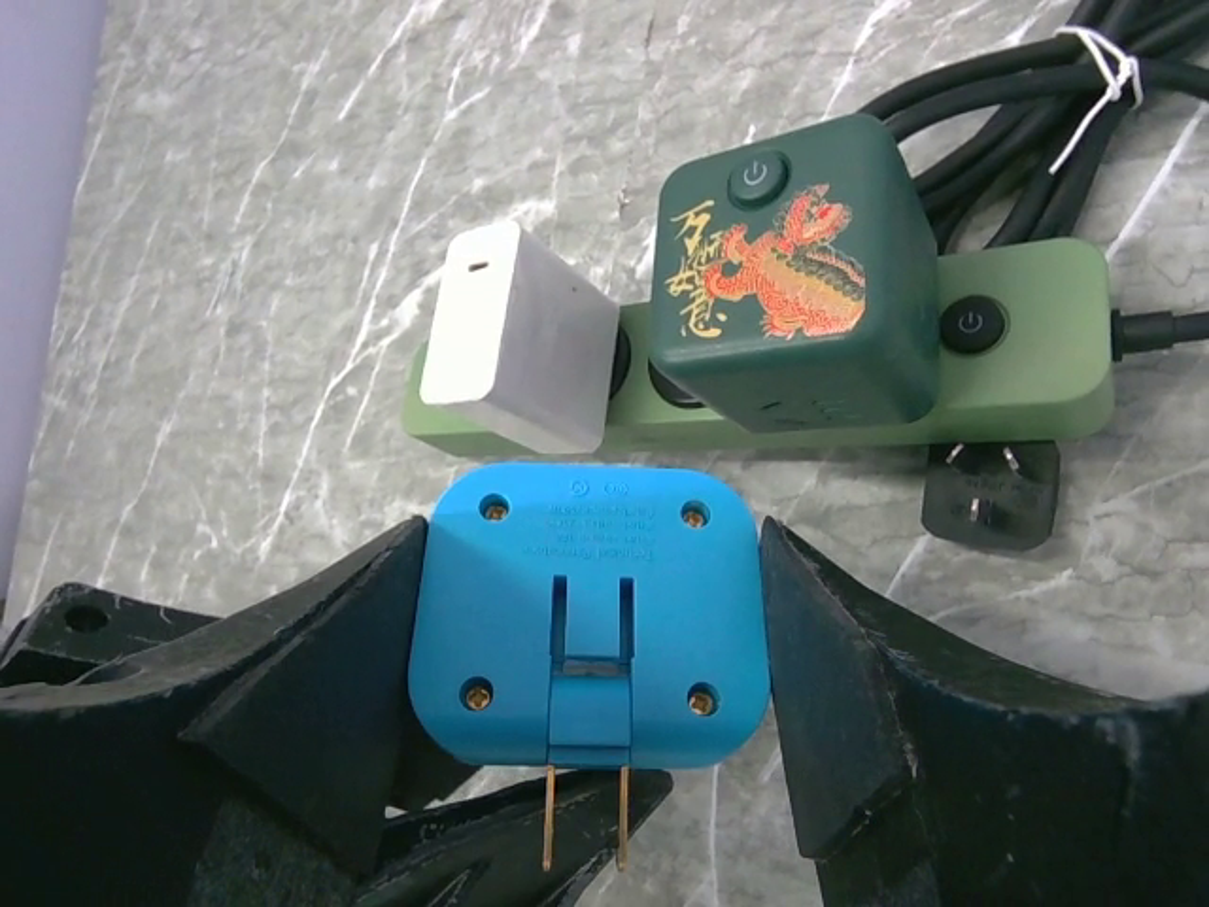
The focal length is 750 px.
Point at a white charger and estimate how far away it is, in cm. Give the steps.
Pixel: (520, 341)
Endpoints: (507, 438), (541, 244)
Span in pixels = √((541 − 507)² + (438 − 244)²) = 197 px
True span ≈ 5.9 cm
Depth = focal length × true span / span in pixels = 750 × 5.9 / 197 = 22.5 cm
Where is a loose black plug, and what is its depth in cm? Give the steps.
Pixel: (987, 496)
Endpoints: (989, 444), (989, 550)
Span in pixels = 550 − 444 = 106 px
True span ≈ 3.0 cm
Depth = focal length × true span / span in pixels = 750 × 3.0 / 106 = 21.2 cm
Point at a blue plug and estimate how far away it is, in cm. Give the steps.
Pixel: (590, 615)
Endpoints: (410, 667), (767, 667)
Span in pixels = 767 − 410 = 357 px
True span ≈ 6.2 cm
Depth = focal length × true span / span in pixels = 750 × 6.2 / 357 = 13.0 cm
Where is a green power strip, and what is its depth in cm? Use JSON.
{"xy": [1030, 359], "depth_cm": 18.4}
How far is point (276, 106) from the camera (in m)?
0.440
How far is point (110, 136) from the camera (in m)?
0.547
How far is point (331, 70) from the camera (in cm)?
41.5
